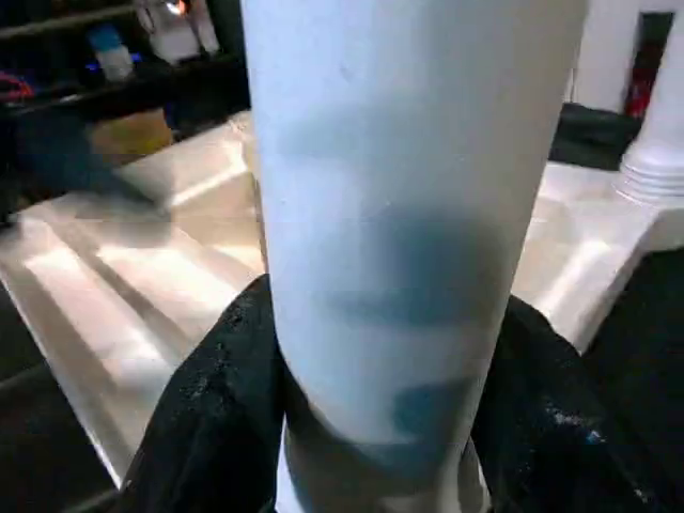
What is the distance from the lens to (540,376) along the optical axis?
6.9cm

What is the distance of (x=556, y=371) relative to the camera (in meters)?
0.069

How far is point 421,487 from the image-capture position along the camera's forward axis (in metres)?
0.080

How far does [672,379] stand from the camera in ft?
0.727

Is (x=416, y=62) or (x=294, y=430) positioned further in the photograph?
(x=294, y=430)

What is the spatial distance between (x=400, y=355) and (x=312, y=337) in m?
0.014

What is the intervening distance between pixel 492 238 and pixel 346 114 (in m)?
0.026

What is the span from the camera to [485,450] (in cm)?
7.8

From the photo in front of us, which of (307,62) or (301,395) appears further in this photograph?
(301,395)

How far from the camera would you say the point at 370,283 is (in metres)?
0.059

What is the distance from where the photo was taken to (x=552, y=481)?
0.207ft

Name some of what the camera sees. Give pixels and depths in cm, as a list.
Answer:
- white leg (413, 213): 5.4 cm

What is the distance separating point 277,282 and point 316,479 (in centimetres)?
4.2

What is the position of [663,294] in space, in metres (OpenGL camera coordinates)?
(0.210, -0.024, -0.272)

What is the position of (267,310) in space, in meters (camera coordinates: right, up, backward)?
(-0.014, -0.010, -0.083)

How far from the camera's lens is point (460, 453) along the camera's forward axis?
8.3 cm
